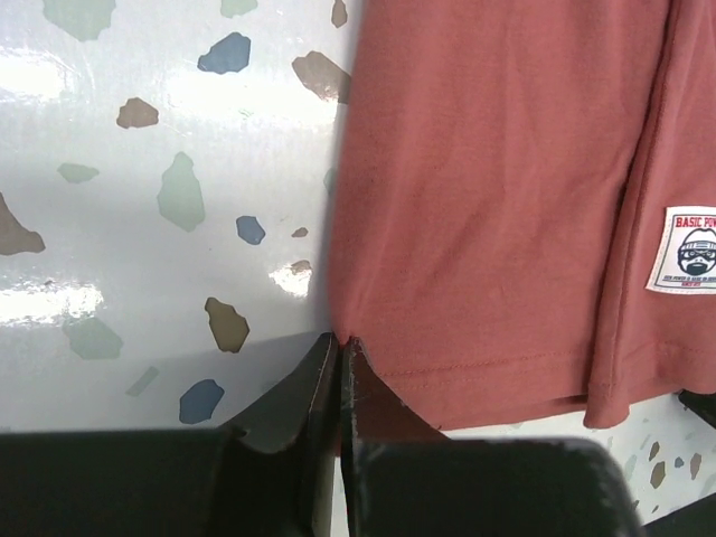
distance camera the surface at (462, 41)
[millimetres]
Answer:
146 millimetres
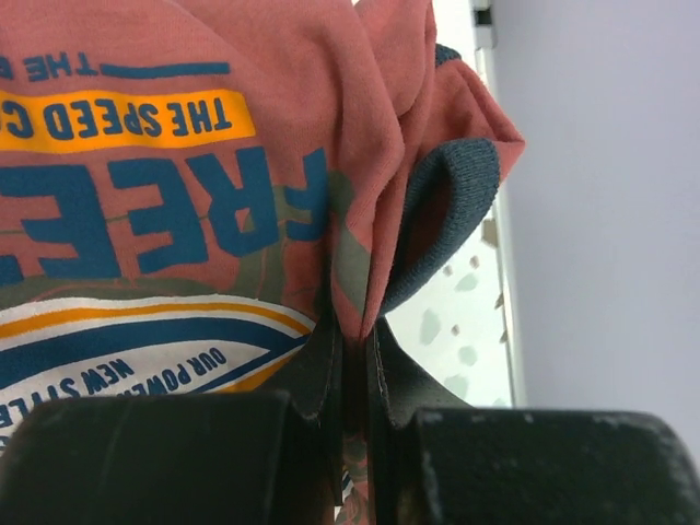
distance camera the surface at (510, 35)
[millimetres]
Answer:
235 millimetres
